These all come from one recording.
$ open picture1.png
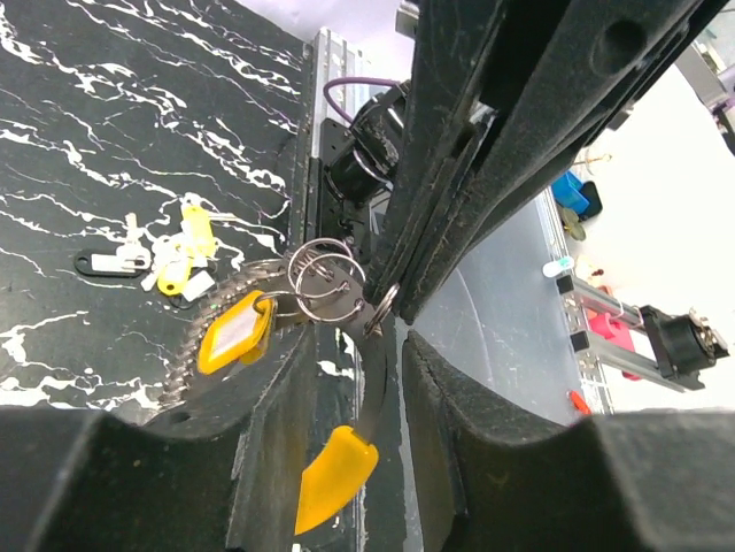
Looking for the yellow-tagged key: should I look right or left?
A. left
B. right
A. left

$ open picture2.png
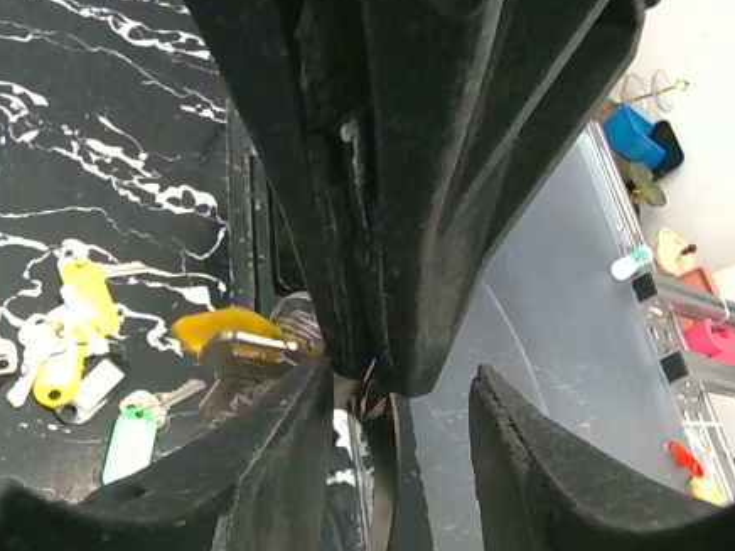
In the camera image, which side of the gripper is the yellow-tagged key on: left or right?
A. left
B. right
A. left

